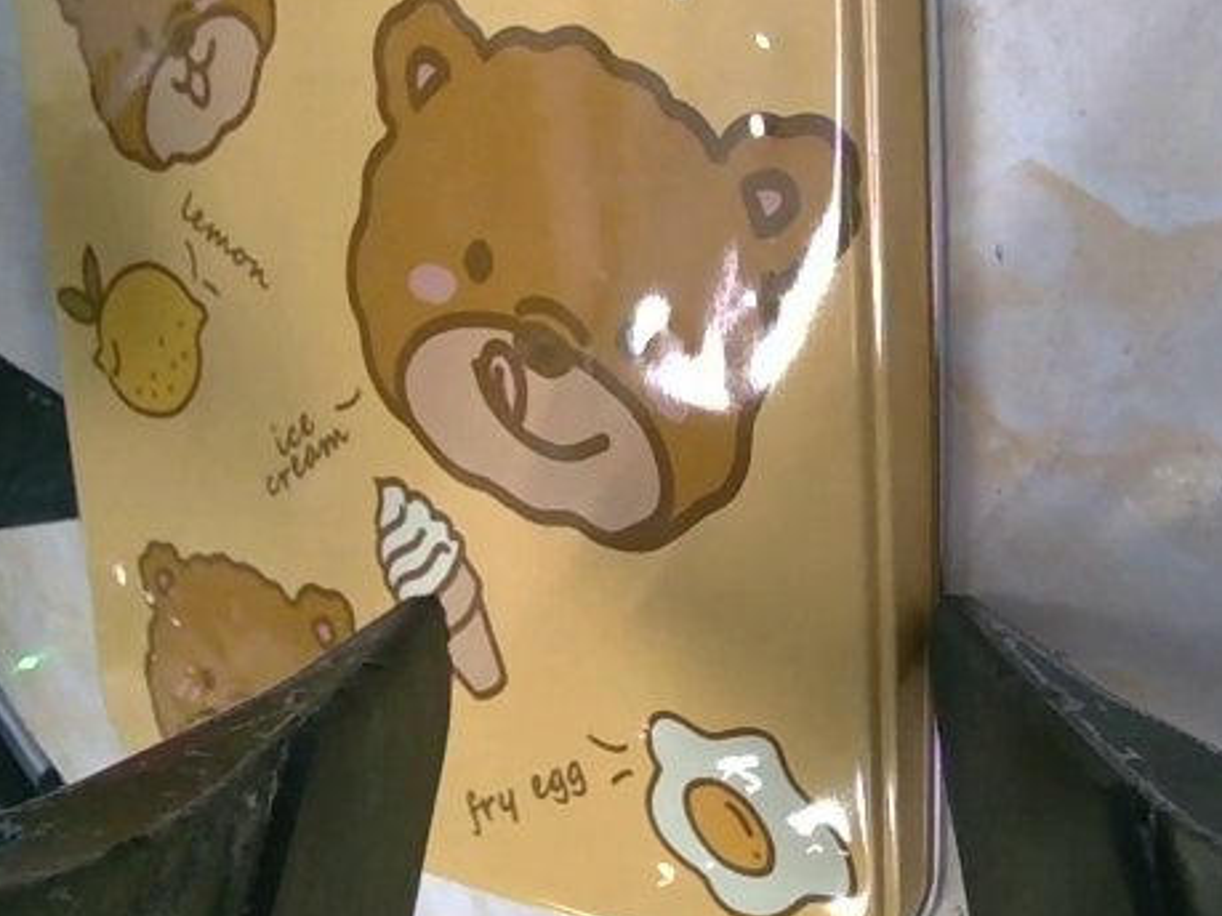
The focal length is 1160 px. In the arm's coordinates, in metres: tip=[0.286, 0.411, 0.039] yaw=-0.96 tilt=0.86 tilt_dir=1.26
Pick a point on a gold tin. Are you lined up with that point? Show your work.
Gold tin: pixel (477, 73)
Spot straight below the gripper: (730, 607)
Offset right in the image ≈ -0.041 m
Offset up in the image ≈ 0.072 m
Image right, in the arm's axes = (cos(yaw), sin(yaw)) = (cos(-0.96), sin(-0.96)) = (0.574, -0.819)
Image up, in the arm's axes = (-sin(yaw), cos(yaw)) = (0.819, 0.574)
Move = offset right * image right + offset up * image up = -0.041 * (0.574, -0.819) + 0.072 * (0.819, 0.574) = (0.035, 0.075) m
Goal = tip + move = (0.286, 0.411) + (0.035, 0.075) = (0.321, 0.486) m
Length of the move = sqrt(0.035^2 + 0.075^2) = 0.083 m
Lined up (within 0.02 m)? 0.083 >= 0.02, so no
